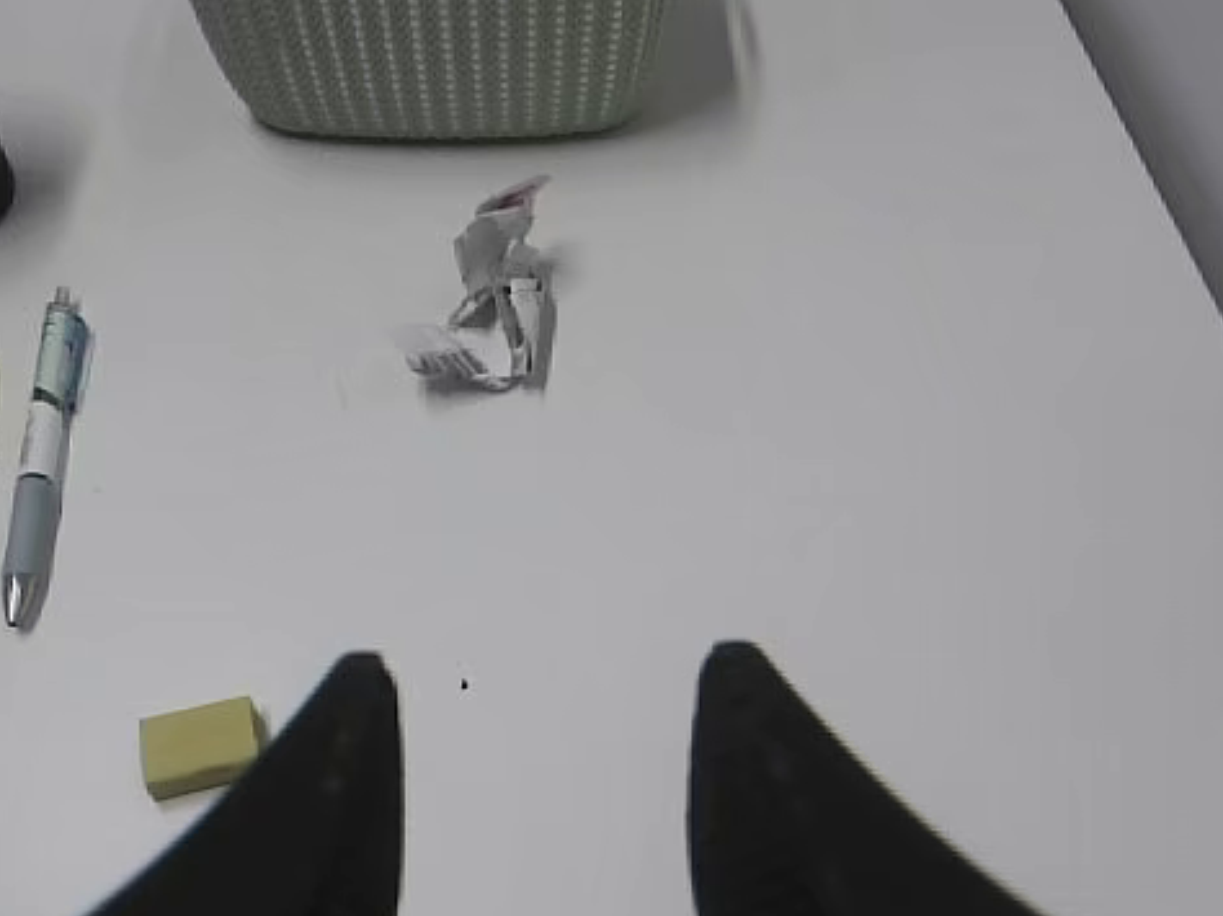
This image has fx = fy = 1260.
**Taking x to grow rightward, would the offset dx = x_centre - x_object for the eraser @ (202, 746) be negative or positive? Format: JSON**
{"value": "positive"}

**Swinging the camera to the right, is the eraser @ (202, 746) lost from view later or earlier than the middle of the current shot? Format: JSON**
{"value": "earlier"}

